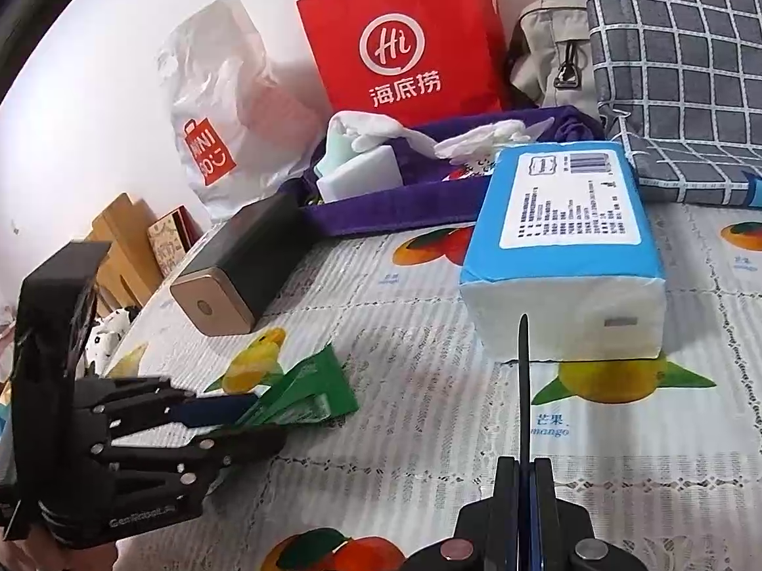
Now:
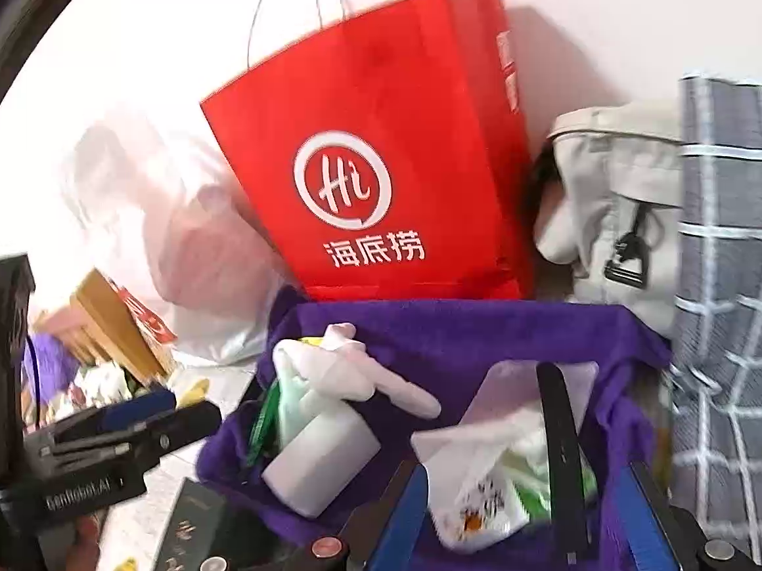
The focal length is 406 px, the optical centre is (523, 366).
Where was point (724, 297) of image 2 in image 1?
[619, 60]
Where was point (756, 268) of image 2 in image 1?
[634, 44]
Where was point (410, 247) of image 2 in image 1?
[431, 82]
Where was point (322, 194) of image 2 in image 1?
[377, 52]
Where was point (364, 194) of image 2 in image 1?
[406, 50]
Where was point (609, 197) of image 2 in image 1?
[553, 46]
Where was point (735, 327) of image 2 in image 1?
[631, 81]
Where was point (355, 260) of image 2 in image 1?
[390, 98]
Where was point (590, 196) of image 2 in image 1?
[542, 45]
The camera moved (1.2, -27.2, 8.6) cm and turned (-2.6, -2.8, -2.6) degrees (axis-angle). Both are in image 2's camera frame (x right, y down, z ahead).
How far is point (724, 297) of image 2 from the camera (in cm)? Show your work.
Same point in image 1: (619, 60)
Lens distortion: too large to triangulate
Depth by eye ~ 20.1 cm
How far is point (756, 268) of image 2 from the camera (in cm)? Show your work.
Same point in image 1: (634, 44)
Lens distortion: too large to triangulate
Depth by eye ~ 18.8 cm
